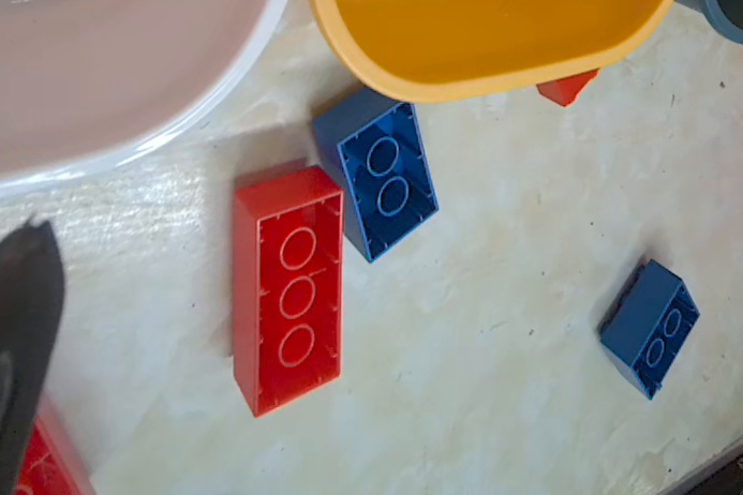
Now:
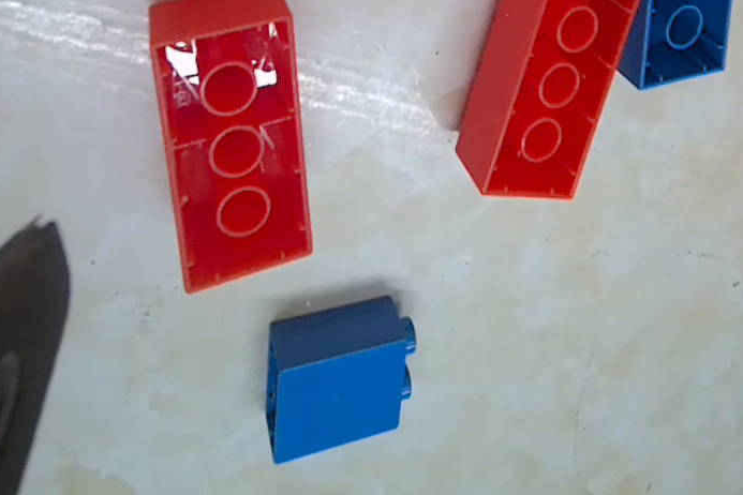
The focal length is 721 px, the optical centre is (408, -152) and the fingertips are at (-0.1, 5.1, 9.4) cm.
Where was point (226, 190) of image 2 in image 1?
out of view
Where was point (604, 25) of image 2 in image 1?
[320, 233]
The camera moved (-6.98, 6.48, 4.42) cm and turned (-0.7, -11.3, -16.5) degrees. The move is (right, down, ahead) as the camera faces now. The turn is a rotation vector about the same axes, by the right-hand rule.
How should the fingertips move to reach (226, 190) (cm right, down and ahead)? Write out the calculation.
Same point in image 1: out of view, so can't triangulate
Depth: about 17.4 cm
Right of the camera: about -4.4 cm
Down from the camera: about 7.7 cm
Offset = (right, down, depth) - fingertips = (-4.4, 7.7, 17.4) - (-0.1, 5.1, 9.4) = (-4.3, 2.6, 8.0) cm
Between the fingers? no
